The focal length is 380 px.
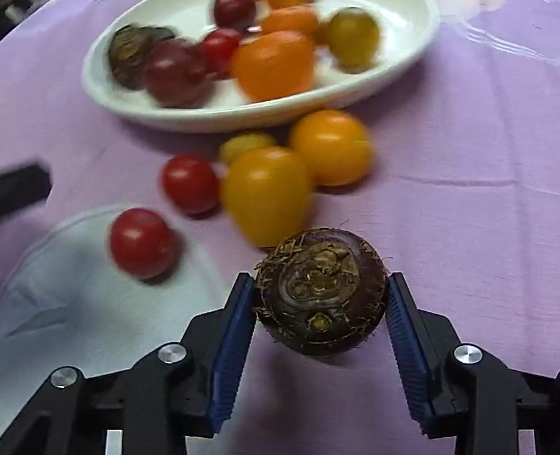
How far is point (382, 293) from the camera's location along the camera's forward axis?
0.350 ft

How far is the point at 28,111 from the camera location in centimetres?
27.2

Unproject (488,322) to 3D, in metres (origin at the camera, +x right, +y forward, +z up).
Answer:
(0.080, 0.129, -0.040)

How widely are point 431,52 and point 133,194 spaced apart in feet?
0.714

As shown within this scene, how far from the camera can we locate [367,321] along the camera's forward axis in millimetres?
104

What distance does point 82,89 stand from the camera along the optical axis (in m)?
0.270

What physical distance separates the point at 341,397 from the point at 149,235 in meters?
0.098

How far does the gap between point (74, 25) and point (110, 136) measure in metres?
0.272

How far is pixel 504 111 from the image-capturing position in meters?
0.187

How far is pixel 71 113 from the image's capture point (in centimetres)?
25.4

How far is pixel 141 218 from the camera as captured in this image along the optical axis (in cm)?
15.2

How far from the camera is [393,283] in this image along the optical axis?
10.6cm

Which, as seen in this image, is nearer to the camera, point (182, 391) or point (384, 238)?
point (182, 391)

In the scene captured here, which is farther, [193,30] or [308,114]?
[193,30]

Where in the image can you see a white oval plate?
(416,28)

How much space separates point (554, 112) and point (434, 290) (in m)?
0.148

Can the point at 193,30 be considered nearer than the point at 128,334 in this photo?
No

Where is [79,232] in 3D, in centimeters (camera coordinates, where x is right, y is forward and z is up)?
(-11.1, 18.6, -0.5)
